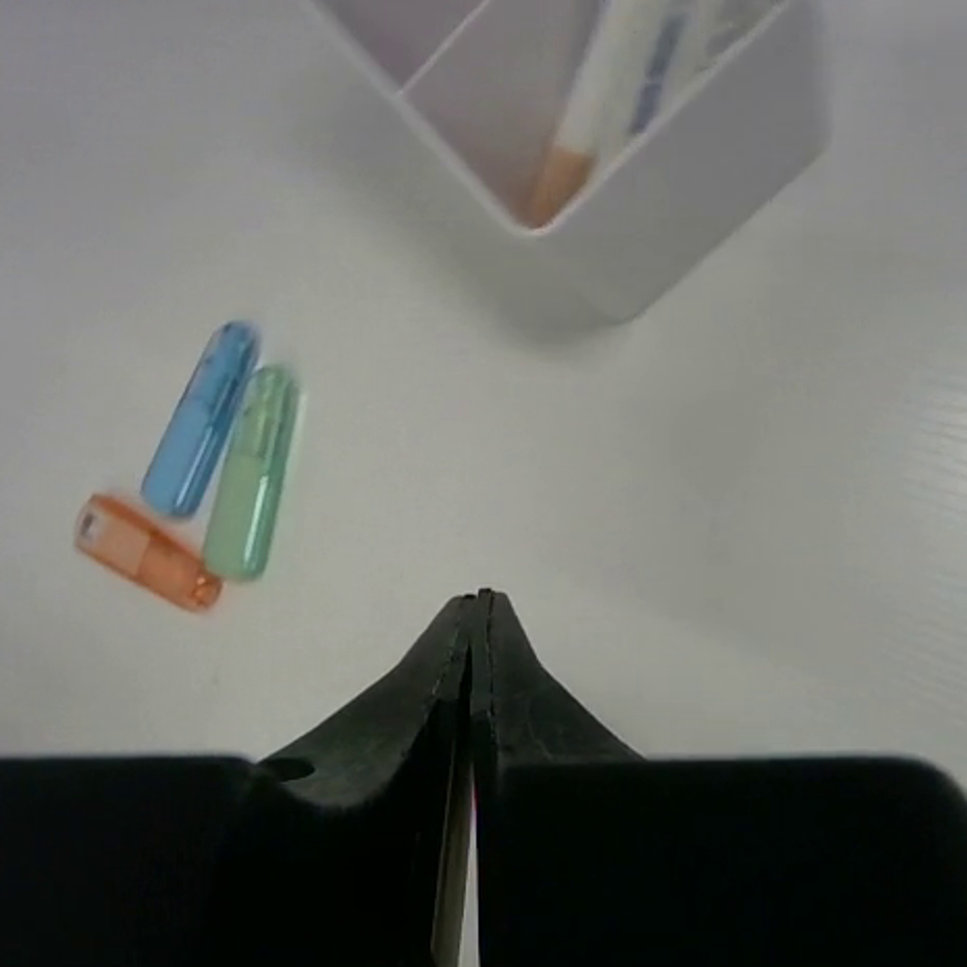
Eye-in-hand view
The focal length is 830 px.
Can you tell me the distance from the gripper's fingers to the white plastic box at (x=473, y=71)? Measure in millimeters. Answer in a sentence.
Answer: Measured from the fingertips, the white plastic box is 153 mm away.
